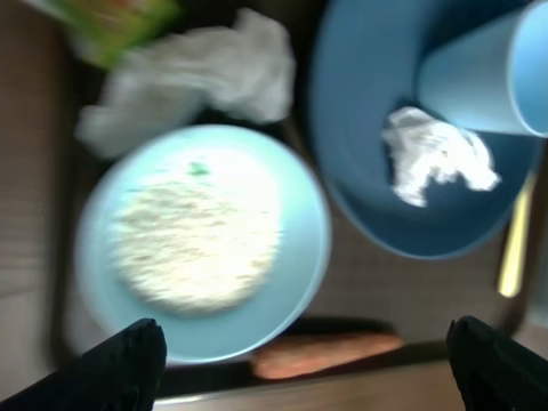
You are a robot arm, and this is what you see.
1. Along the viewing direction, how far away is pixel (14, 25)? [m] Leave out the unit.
0.185
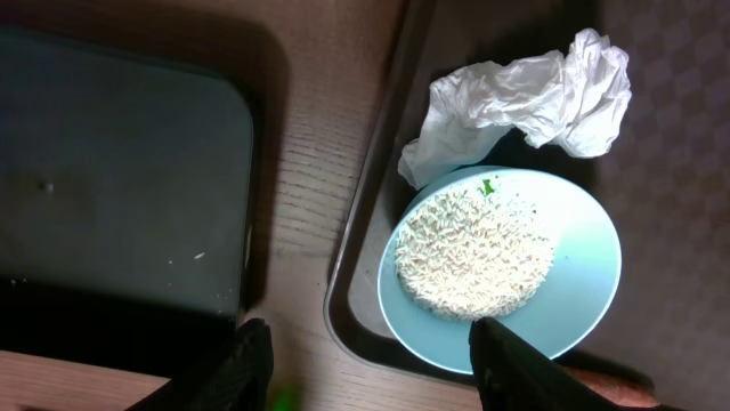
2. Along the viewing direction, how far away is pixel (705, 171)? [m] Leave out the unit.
0.207
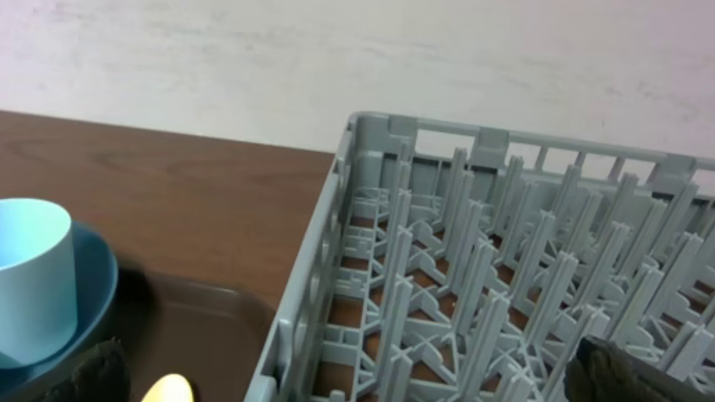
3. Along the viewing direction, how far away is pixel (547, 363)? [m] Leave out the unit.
0.317
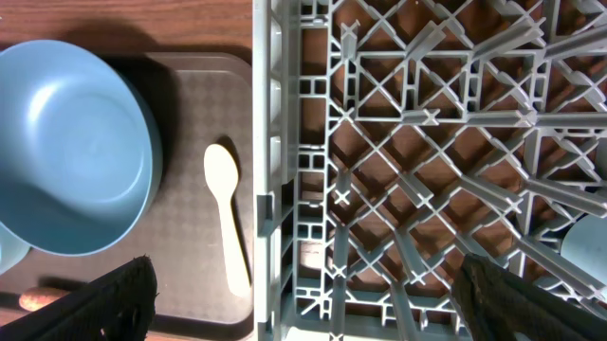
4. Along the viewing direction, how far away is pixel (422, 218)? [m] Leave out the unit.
0.272
